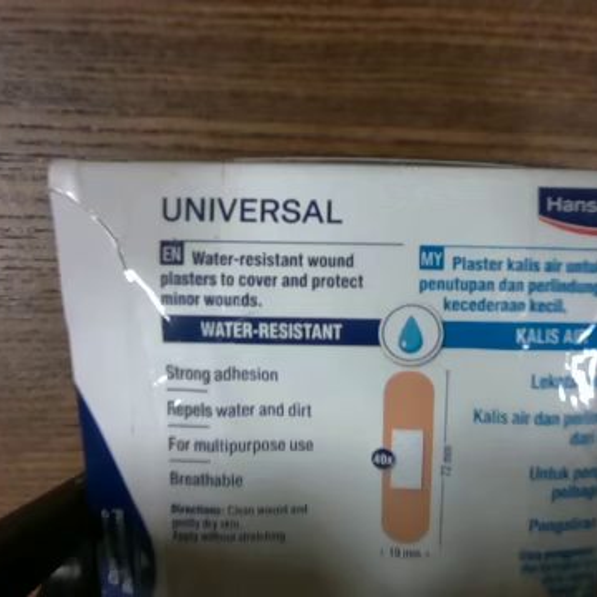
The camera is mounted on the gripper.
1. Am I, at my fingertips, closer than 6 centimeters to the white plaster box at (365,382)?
Yep
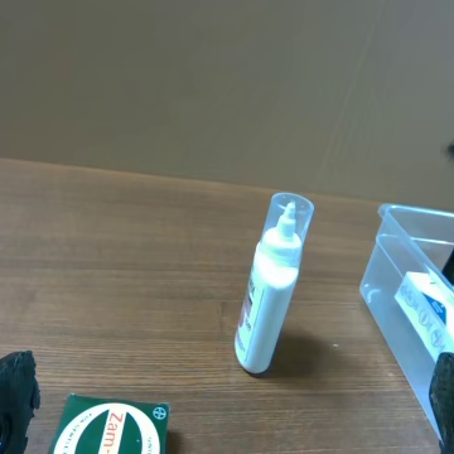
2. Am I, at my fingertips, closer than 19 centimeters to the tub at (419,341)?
Nope
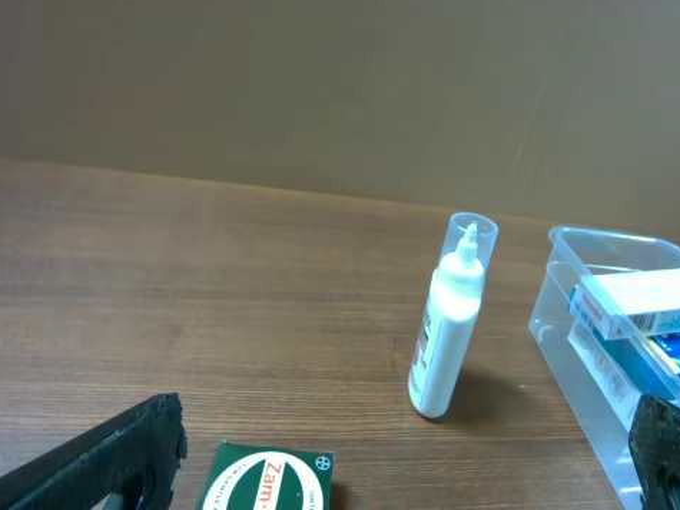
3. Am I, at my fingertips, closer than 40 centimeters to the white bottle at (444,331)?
Yep
